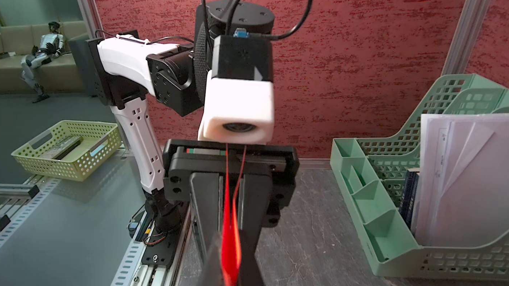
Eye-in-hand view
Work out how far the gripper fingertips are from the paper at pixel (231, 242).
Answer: 17 mm away.
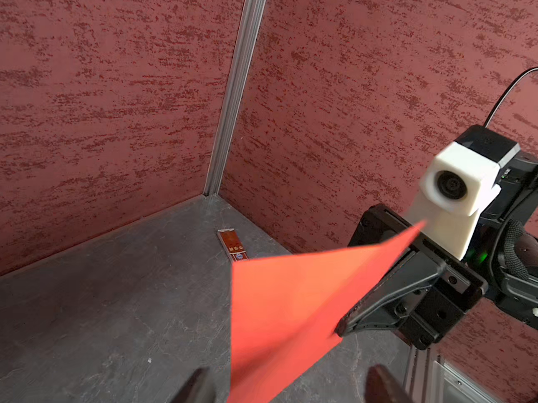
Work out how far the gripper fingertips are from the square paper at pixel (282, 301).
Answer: 24 mm away.
